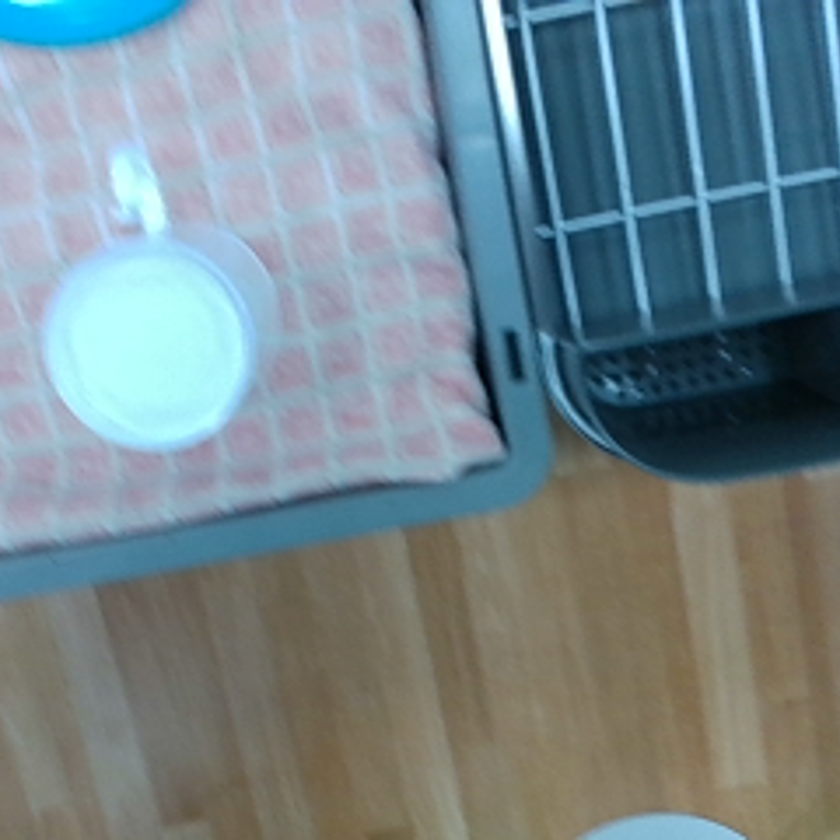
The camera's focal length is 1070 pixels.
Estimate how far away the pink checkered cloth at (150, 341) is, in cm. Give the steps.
True span ≈ 18.1 cm
Edge pixels: (101, 48), (181, 521)
Apparent span = sqrt((181 - 101)^2 + (521 - 48)^2) = 480 px
Distance = focal length * true span / apparent span = 1070 * 18.1 / 480 = 40.3 cm
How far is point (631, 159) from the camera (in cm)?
46.4
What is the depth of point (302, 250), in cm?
41.5
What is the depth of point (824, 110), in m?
0.46
